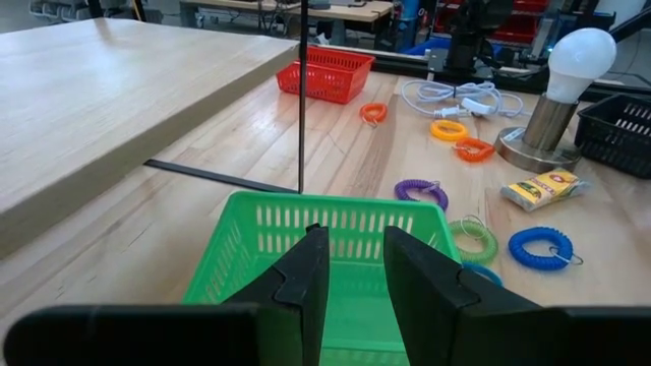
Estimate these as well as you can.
| wrist-cam vertical offset from the gripper axis to the blue coil @ (545, 263) (m; positive means up) | -0.097 |
| side shift to align with the blue coil @ (545, 263) (m; positive means right) | 0.169 |
| forward reach from the gripper tips to the green basket @ (265, 219) (m) | 0.129 |
| gripper advance to level with the blue coil @ (545, 263) (m) | 0.136 |
| forward gap from fingertips along the approach axis to the yellow printed packet @ (556, 184) (m) | 0.229 |
| lateral correction for the yellow printed packet @ (556, 184) | right |
| lateral move to align with the green basket @ (265, 219) (m; positive means right) | -0.058 |
